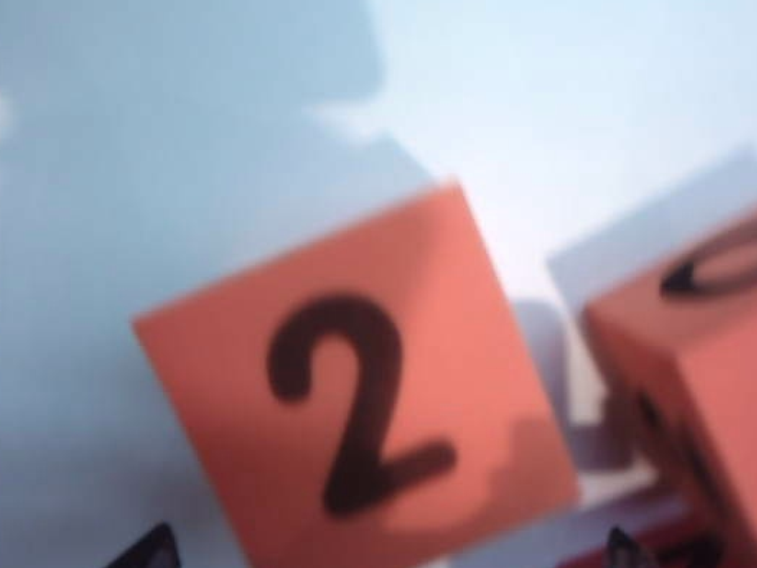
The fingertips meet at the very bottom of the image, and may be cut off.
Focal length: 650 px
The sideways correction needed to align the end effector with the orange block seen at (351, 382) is 0.006 meters to the left.
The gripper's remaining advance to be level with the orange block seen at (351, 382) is 0.012 meters.
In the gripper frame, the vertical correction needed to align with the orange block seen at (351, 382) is 0.021 meters up.
